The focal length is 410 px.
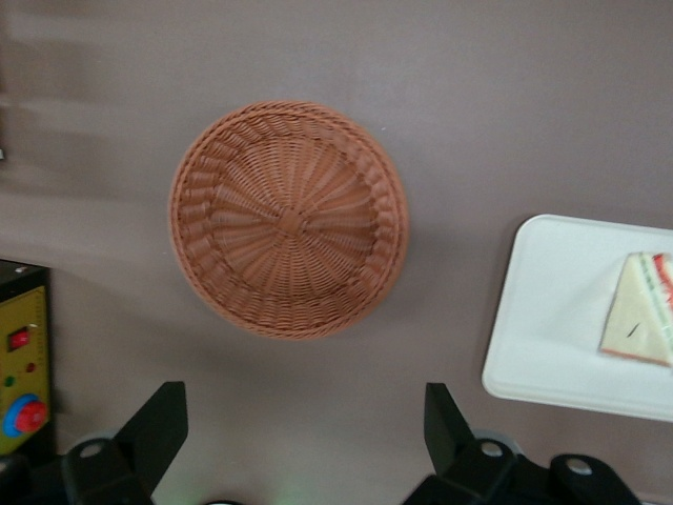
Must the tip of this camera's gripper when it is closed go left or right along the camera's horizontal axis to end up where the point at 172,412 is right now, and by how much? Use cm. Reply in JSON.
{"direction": "left", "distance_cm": 4.4}

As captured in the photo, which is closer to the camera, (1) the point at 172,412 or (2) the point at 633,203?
(1) the point at 172,412

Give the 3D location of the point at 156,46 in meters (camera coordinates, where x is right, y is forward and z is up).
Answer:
(-0.227, 0.503, 0.262)

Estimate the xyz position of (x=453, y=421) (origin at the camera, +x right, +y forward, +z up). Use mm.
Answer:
(33, 118, -48)

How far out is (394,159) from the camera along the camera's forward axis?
515 millimetres

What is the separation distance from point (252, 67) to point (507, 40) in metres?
0.30

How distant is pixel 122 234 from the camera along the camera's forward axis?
1.869ft

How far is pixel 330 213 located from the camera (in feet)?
1.73

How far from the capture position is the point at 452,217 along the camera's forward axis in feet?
1.74

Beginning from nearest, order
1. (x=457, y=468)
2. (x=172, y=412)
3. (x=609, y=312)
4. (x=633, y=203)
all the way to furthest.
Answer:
(x=457, y=468) < (x=172, y=412) < (x=633, y=203) < (x=609, y=312)

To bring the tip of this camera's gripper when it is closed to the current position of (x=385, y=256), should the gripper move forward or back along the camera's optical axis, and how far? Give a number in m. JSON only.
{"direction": "forward", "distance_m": 0.344}

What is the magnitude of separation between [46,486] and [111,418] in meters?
0.66

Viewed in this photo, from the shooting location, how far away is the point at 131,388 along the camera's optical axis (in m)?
0.64

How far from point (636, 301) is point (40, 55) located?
830 mm

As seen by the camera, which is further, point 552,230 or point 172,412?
point 552,230

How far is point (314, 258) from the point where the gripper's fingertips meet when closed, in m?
0.39

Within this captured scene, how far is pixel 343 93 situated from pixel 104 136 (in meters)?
0.32

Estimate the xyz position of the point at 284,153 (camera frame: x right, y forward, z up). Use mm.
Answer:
(-69, 511, 132)

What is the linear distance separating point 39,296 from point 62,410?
20.9 cm

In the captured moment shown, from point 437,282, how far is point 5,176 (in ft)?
2.01

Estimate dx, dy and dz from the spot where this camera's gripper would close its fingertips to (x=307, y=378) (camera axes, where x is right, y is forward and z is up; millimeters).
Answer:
(-35, 443, -126)

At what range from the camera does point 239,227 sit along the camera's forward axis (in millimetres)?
542

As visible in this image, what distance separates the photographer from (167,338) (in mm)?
607

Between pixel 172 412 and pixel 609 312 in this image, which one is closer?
pixel 172 412

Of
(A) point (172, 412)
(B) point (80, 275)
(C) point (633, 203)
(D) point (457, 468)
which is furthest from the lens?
(B) point (80, 275)

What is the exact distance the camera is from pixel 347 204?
0.52m

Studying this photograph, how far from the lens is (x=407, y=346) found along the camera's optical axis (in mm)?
581
